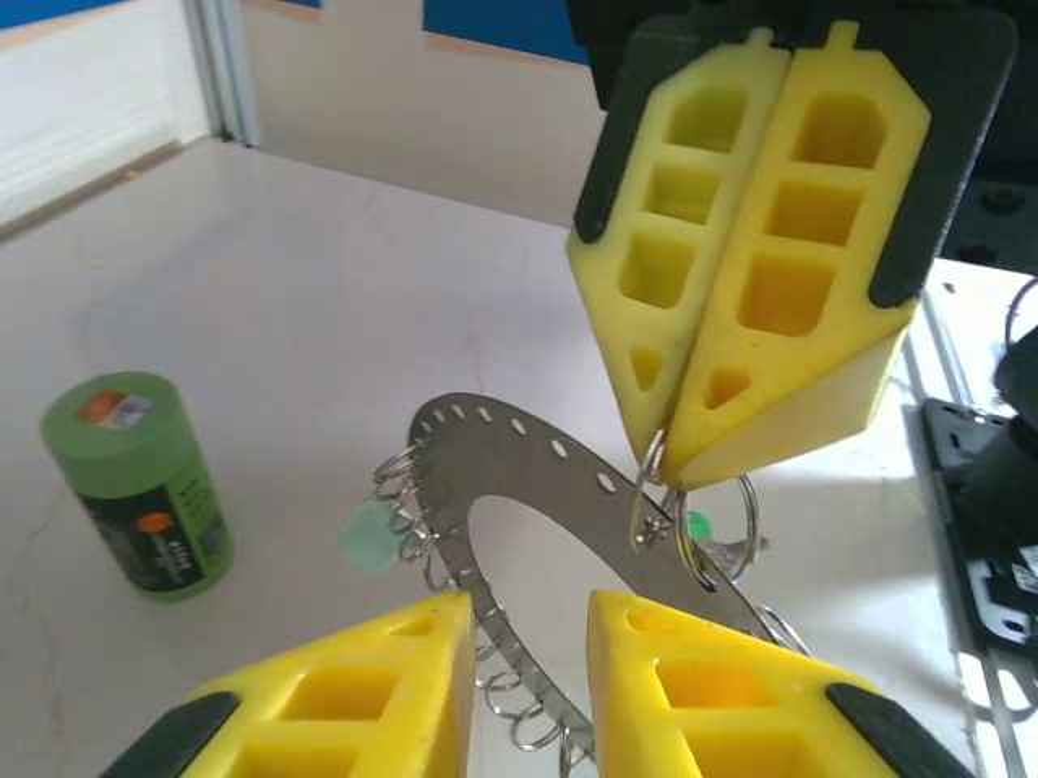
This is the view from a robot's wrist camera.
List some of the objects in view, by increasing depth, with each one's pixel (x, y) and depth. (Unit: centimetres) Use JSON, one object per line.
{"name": "small metal ring", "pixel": [649, 470], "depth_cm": 9.5}
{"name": "green plastic jar", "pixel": [125, 444], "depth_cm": 24.2}
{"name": "light green object", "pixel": [698, 524], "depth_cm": 37.5}

